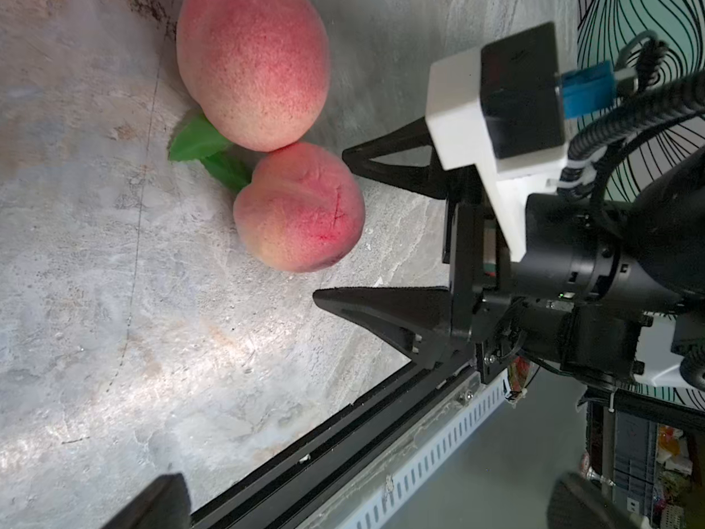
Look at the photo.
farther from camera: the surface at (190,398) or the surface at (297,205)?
The surface at (190,398).
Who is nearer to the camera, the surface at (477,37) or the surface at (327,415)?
The surface at (327,415).
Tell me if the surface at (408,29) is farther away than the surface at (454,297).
Yes.
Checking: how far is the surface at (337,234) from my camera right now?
8.3 inches.
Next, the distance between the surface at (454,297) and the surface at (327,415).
7.0 inches.
